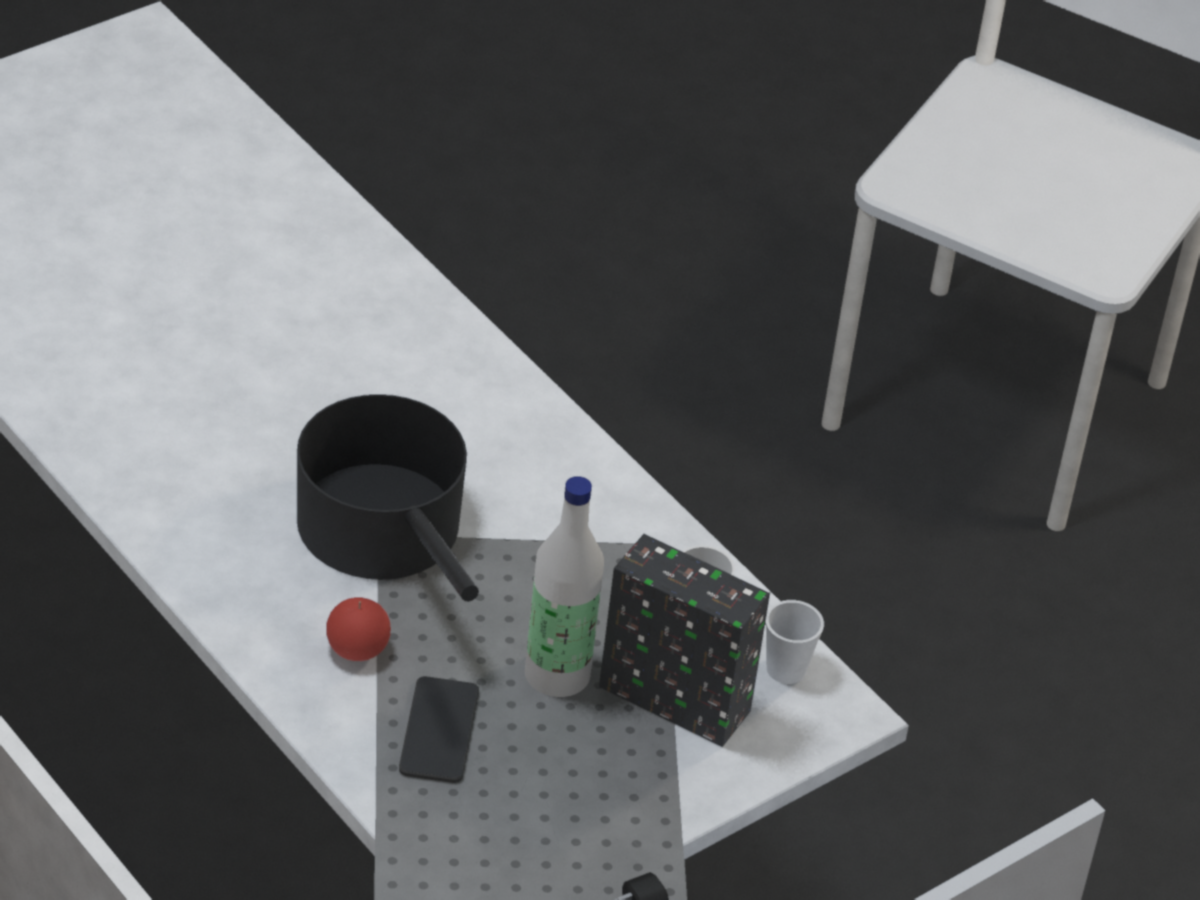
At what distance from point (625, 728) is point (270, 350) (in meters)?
0.745

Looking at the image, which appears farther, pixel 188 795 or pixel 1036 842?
pixel 188 795

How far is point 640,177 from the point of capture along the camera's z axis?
19.809ft

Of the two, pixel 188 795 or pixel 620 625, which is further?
pixel 188 795

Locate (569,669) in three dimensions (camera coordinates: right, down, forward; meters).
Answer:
(-0.035, 0.249, 4.208)

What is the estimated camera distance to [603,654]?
13.829ft

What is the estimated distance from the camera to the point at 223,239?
476.6 cm

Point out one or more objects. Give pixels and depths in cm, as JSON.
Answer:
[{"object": "pot", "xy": [382, 489], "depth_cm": 445.3}, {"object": "bottle", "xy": [565, 599], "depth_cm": 412.8}]

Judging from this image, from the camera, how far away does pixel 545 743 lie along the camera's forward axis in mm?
4184

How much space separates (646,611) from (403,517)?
33.1 centimetres

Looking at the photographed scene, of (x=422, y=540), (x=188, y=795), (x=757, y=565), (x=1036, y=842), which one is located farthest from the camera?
(x=757, y=565)

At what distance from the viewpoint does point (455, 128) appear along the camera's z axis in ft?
19.977

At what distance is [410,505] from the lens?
443.7 cm

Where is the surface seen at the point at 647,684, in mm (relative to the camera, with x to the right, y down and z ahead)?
(54, 266, 4206)

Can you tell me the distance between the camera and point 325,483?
4452 mm

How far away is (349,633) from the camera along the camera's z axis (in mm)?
4205

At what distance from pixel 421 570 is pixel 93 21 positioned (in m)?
2.140

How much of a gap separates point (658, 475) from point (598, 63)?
99.7 centimetres
